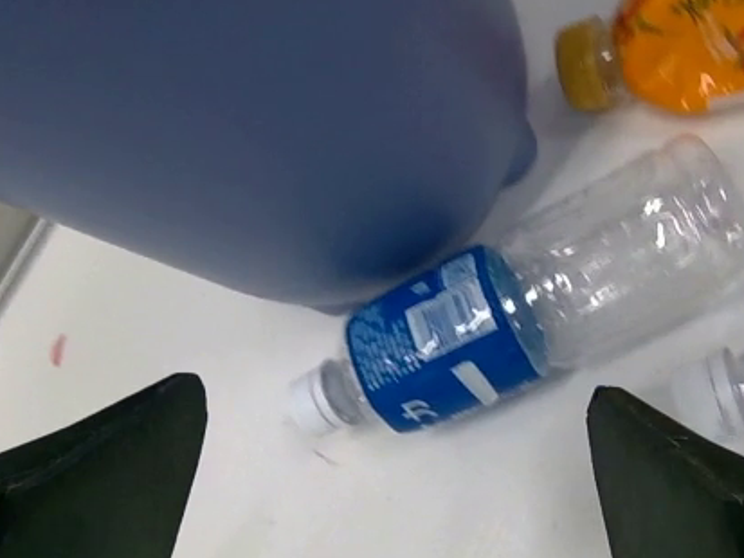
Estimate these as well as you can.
Query: To push the blue-labelled bottle at (624, 260) off the nearer of the photo's left and right edges, which side of it do I poke, right or left?
Result: left
Query: If you cut the picture in two and binned the half with the orange bottle at (735, 20), which half, left or right, did you bin?
Result: right
Query: From the camera's view, if the gripper moved a little rightward, would the space between it and the orange bottle at (735, 20) get smaller or larger?
Result: smaller
Query: If this photo were rotated 180 degrees, which would then sit nearer the top edge, the blue-labelled bottle at (624, 260) or the orange bottle at (735, 20)?
Result: the blue-labelled bottle
Query: Are both of these false from the camera's view: 'the blue-labelled bottle at (624, 260) is left of the gripper' and 'the gripper is right of the blue-labelled bottle at (624, 260)'?
Result: yes
